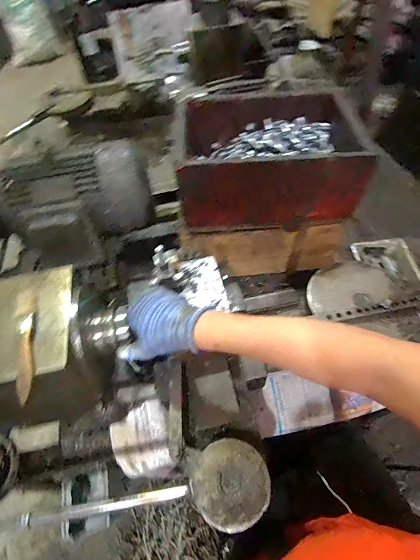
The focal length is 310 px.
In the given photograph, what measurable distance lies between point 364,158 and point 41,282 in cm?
54.1

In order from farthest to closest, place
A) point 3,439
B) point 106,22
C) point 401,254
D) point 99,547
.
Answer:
1. point 106,22
2. point 99,547
3. point 401,254
4. point 3,439

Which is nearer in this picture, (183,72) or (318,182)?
(318,182)

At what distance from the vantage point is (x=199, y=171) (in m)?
0.556

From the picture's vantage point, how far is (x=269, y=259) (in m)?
0.747

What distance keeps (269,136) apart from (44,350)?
573 mm

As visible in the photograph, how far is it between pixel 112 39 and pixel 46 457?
265.1cm

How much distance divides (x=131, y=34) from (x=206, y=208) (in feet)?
7.662

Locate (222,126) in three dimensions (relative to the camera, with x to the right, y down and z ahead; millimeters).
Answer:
(30, -364, 744)

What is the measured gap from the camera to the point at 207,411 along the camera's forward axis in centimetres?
45.7

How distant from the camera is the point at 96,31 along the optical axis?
7.236 feet

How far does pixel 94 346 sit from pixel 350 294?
0.451m

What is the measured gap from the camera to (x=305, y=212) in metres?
0.611

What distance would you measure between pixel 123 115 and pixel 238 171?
83.5 cm

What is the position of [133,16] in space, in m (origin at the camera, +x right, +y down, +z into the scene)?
(-0.520, -1.797, 2.181)

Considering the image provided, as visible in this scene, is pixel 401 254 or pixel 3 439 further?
pixel 401 254

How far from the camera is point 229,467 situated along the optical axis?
0.391 meters

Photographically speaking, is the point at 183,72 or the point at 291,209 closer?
the point at 291,209

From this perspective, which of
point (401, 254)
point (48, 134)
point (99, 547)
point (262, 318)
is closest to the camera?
point (262, 318)

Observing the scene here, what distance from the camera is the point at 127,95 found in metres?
1.080

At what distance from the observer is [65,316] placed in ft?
1.308

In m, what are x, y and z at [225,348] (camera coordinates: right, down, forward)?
(0.018, 0.080, 0.352)

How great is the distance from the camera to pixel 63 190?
59.6 centimetres
